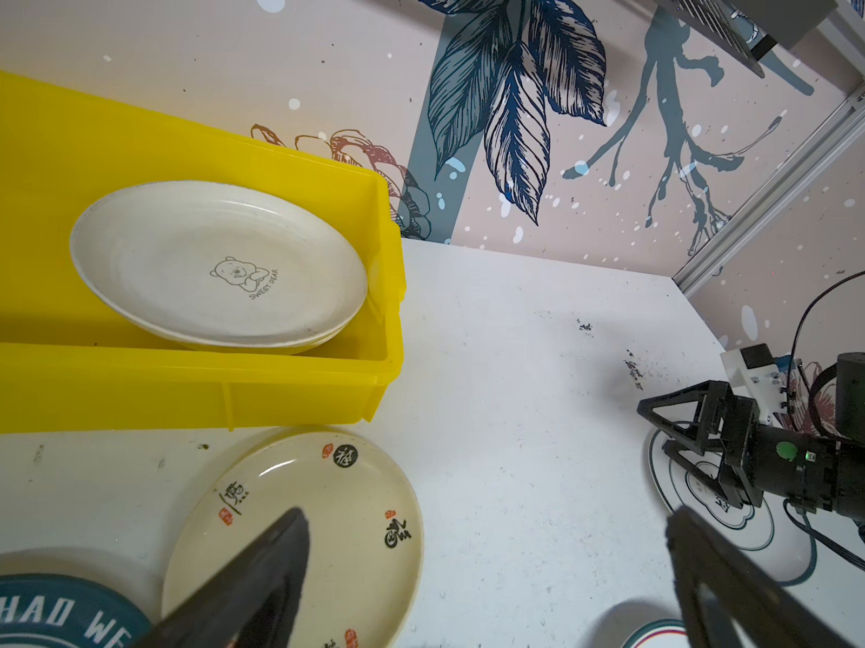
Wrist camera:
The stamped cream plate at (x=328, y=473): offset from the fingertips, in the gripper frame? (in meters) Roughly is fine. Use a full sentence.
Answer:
The TCP reaches the stamped cream plate at (x=328, y=473) after a tool-frame translation of 0.12m left, 0.14m down and 0.14m forward.
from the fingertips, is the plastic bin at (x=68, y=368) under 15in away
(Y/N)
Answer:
Y
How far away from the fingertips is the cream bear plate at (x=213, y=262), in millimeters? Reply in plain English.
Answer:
Straight-line range from the fingertips to the cream bear plate at (x=213, y=262): 328mm.
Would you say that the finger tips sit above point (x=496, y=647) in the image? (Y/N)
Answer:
Y.
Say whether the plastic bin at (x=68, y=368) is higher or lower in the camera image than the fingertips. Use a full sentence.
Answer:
In the camera image, the plastic bin at (x=68, y=368) appears higher than the fingertips.
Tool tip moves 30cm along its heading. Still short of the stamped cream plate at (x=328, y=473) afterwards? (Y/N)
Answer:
N
